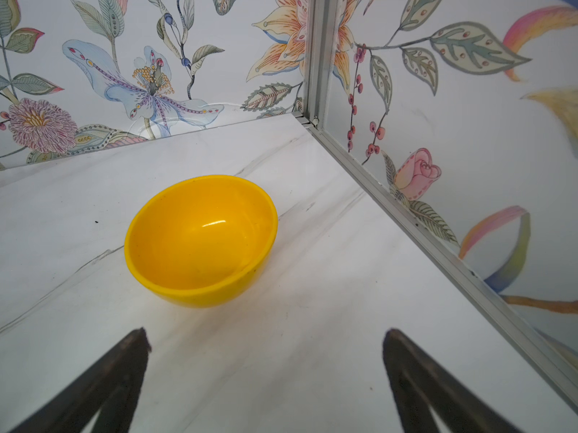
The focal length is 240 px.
- closer: point 310,215 or the plain yellow round bowl at 202,240: the plain yellow round bowl at 202,240
- point 88,273 z distance from camera: 208 millimetres
- point 291,243 range from camera: 242 millimetres
- point 52,47 camera distance: 299 millimetres
- point 349,75/point 338,202 farther from lens: point 349,75
- point 525,48 camera distance: 199 millimetres
- dist the plain yellow round bowl at 202,240 to point 52,47: 367 millimetres
